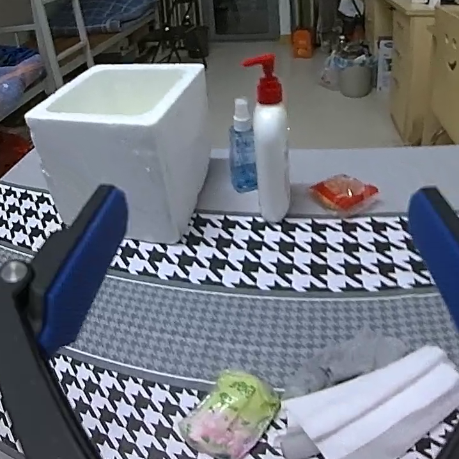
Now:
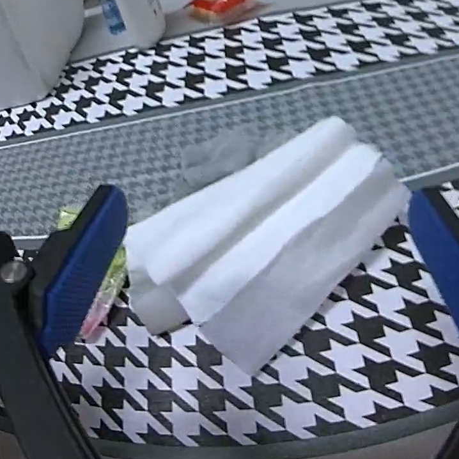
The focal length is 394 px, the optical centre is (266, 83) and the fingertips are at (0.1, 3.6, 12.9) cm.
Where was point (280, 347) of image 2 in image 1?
out of view
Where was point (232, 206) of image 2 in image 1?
[363, 397]
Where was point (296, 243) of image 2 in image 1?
[398, 423]
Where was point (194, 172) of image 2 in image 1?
[334, 365]
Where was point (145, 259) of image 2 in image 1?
[303, 422]
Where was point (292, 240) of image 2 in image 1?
[397, 422]
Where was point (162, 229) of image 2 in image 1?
[317, 406]
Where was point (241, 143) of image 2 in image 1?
[368, 350]
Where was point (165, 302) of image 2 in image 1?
[304, 444]
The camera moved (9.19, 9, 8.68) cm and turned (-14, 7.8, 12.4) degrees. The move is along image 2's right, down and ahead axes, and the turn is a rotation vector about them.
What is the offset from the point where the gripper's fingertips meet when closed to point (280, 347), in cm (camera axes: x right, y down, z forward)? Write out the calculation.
In image 1: out of view, so can't triangulate
Depth by eye: about 14.1 cm
Right of the camera: about 0.6 cm
Down from the camera: about 11.3 cm
Offset = (right, down, depth) - fingertips = (0.6, 11.3, 14.1) - (0.1, 3.6, 12.9) = (0.5, 7.7, 1.2) cm
Between the fingers? no
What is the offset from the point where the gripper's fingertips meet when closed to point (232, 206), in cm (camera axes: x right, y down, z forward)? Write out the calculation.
In image 1: (363, 397)
Lens distortion: too large to triangulate
Depth by eye: about 16.2 cm
Right of the camera: about -1.5 cm
Down from the camera: about 5.2 cm
Offset = (right, down, depth) - fingertips = (-1.5, 5.2, 16.2) - (0.1, 3.6, 12.9) = (-1.6, 1.6, 3.3) cm
Between the fingers? no
